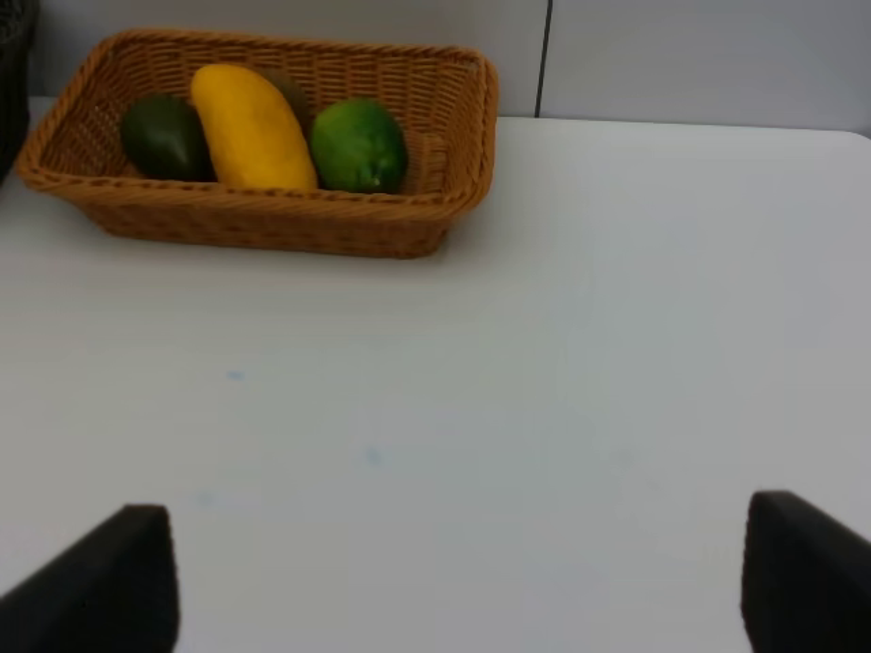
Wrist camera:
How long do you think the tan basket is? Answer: 11.2 inches
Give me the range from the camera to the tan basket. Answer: 20.2 inches
